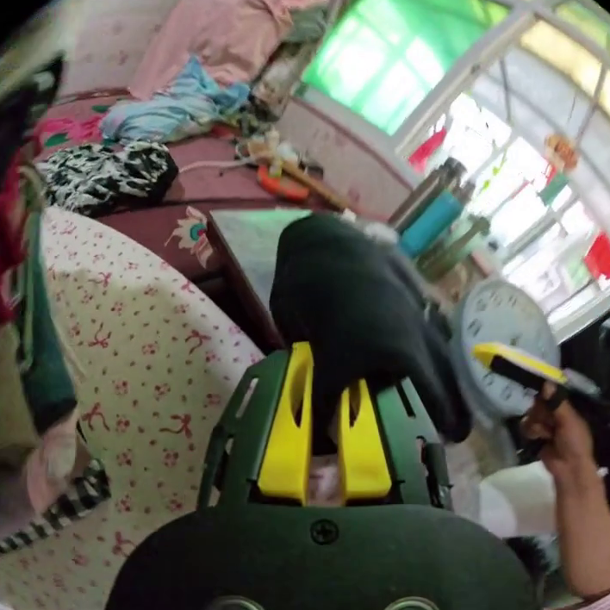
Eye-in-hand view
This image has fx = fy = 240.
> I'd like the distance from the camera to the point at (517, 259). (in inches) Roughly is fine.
85
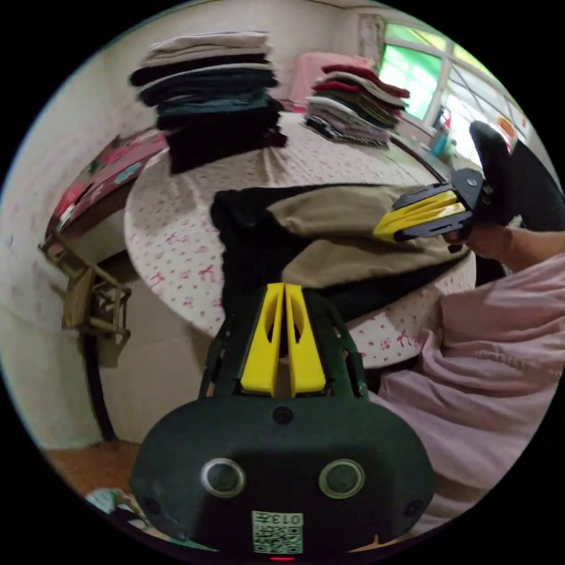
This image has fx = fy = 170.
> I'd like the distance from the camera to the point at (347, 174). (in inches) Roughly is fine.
20
